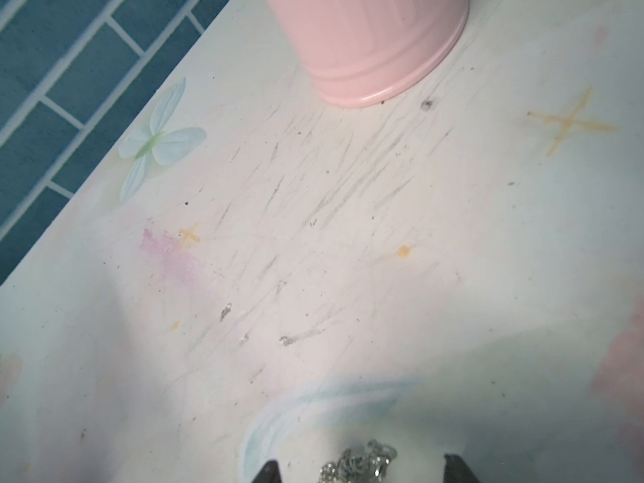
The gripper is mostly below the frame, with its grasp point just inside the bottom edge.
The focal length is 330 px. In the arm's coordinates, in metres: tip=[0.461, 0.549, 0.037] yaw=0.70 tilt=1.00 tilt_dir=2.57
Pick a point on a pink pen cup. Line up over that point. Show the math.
Pink pen cup: pixel (371, 33)
Spot straight below the gripper: (374, 472)
Offset right in the picture ≈ 0.016 m
Offset up in the picture ≈ 0.154 m
Picture right, in the arm's axes = (cos(yaw), sin(yaw)) = (cos(0.70), sin(0.70)) = (0.765, 0.644)
Picture up, in the arm's axes = (-sin(yaw), cos(yaw)) = (-0.644, 0.765)
Move = offset right * picture right + offset up * picture up = 0.016 * (0.765, 0.644) + 0.154 * (-0.644, 0.765) = (-0.087, 0.128) m
Target = tip + move = (0.461, 0.549) + (-0.087, 0.128) = (0.374, 0.677) m
Distance to move = sqrt((-0.087)^2 + 0.128^2) = 0.155 m
Lined up before moving (within 0.02 m)? 0.155 >= 0.02, so no
